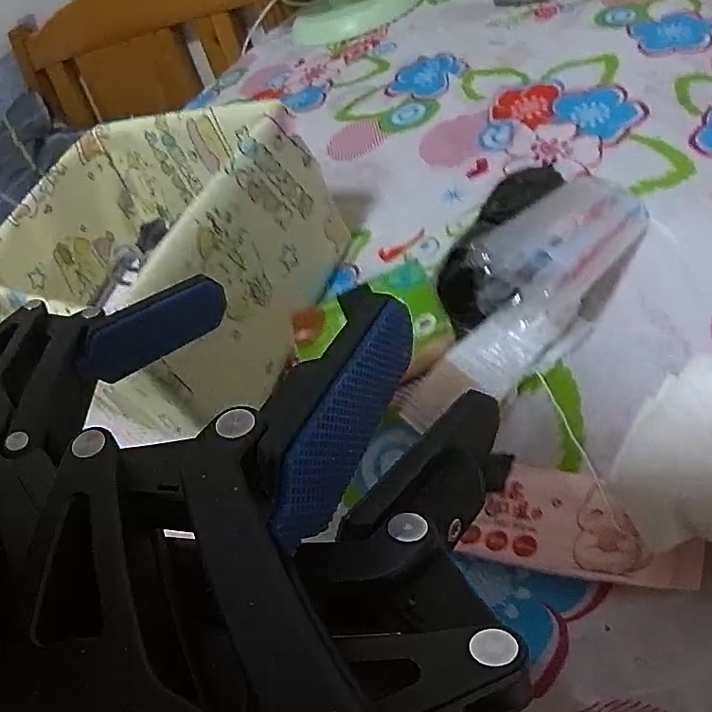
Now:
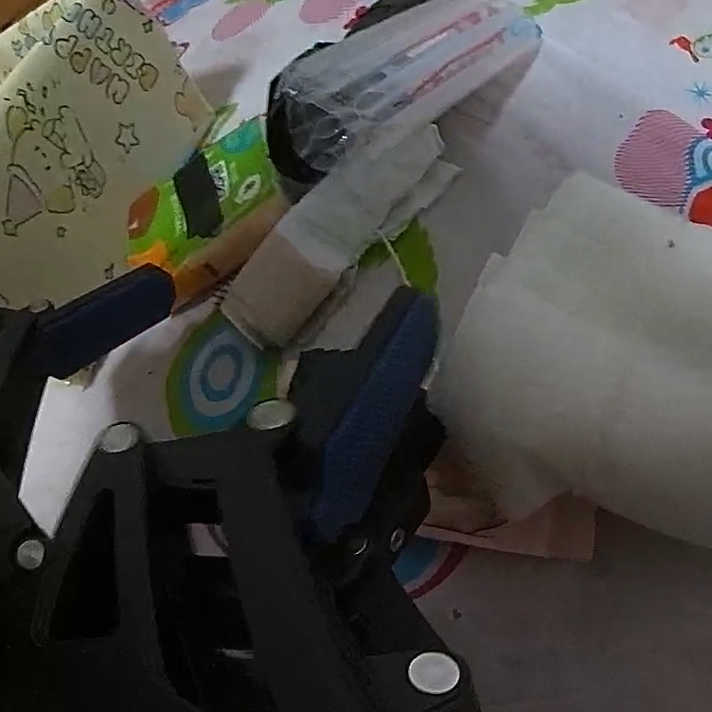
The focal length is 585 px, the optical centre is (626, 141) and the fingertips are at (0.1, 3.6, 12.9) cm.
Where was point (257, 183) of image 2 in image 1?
[431, 321]
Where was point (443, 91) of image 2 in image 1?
[590, 271]
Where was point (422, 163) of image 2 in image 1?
[567, 319]
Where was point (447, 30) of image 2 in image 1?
[585, 216]
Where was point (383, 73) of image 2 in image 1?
[548, 255]
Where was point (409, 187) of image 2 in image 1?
[556, 337]
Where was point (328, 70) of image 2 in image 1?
[508, 249]
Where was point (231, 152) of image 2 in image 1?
[396, 287]
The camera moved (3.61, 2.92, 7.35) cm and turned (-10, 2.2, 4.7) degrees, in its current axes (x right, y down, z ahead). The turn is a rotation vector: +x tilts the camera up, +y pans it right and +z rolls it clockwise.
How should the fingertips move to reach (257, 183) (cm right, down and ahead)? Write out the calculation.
Same point in image 1: (431, 321)
Lens distortion: too large to triangulate
Depth ≈ 16.7 cm
Right of the camera ≈ -12.4 cm
Down from the camera ≈ 1.4 cm
From the fingertips = (right, down, depth) - fingertips = (-12.4, 1.4, 16.7) - (0.1, 3.6, 12.9) = (-12.5, -2.2, 3.8) cm
Would closing now pinch that exact spot? no
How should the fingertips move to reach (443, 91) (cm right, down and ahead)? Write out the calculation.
Same point in image 1: (590, 271)
Lens distortion: small
With the camera's turn undone = (590, 271) rotated by (10, -2.2, -4.7) degrees = (575, 170)
Disparity in x = 575 - 443 = 132 px
Pixels from centre = 575 - 626 = -51 px
Depth = (focal length * move right - pixels from centre * move ahead) / disparity = (585 * 3.61 - (-51) * 7.35) / 132 = (2111.85 - (-374.85)) / 132 = 2486.7 / 132 = 18.8 cm
Right of the camera ≈ -6.1 cm
Down from the camera ≈ -1.7 cm
From the fingertips = (right, down, depth) - fingertips = (-6.1, -1.7, 18.8) - (0.1, 3.6, 12.9) = (-6.2, -5.3, 5.9) cm
Would closing now pinch that exact spot? no
